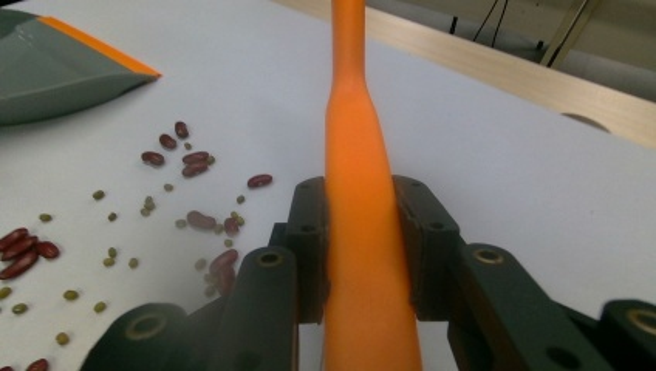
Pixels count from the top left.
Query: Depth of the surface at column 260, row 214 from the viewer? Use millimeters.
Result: 193mm.
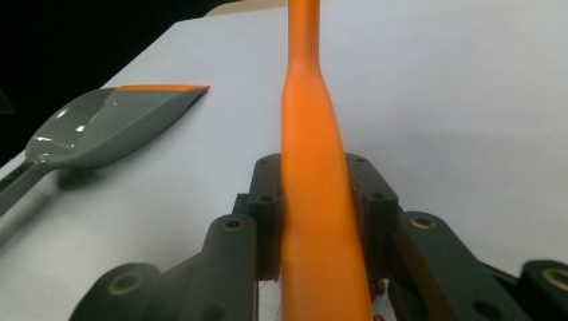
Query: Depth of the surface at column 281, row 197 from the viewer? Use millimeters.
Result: 84mm.
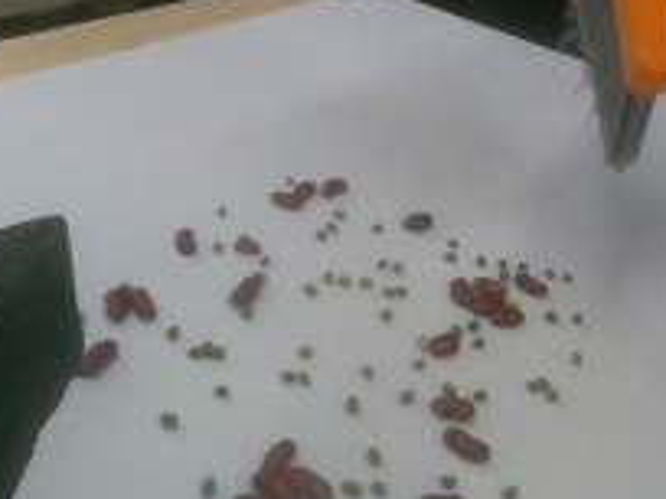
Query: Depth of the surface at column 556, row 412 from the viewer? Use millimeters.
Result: 261mm.
